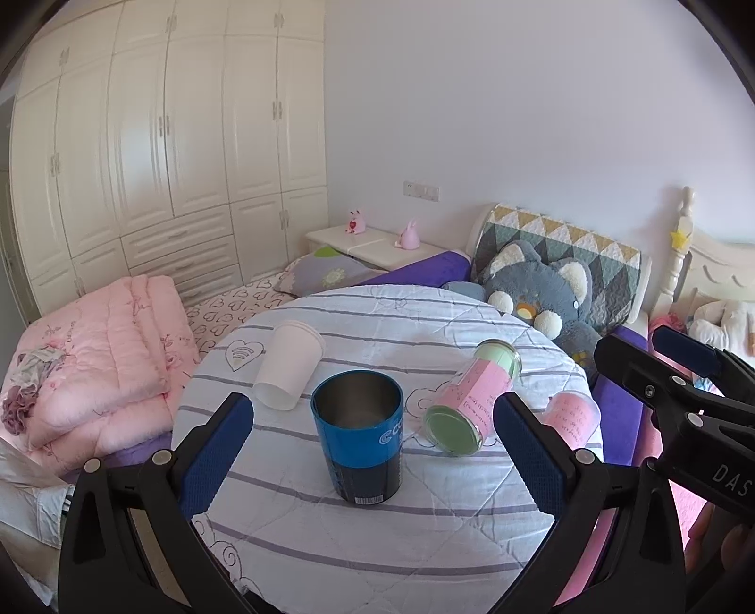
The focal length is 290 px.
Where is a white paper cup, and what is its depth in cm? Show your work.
Position in the image: (295, 350)
Edges: (265, 354), (310, 377)
Span in pixels = sqrt((310 - 265)^2 + (377 - 354)^2) = 51 px
Physical span ≈ 6.0 cm
Distance = focal length * physical span / span in pixels = 290 * 6.0 / 51 = 34.1 cm
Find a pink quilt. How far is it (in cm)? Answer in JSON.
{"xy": [127, 339], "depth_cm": 69.9}
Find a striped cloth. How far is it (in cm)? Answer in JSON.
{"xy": [462, 525], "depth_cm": 19.4}
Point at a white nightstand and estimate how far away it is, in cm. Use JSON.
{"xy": [373, 246], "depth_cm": 159.7}
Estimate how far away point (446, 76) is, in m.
1.092
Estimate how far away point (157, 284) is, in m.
1.147
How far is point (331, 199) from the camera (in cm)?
214.9
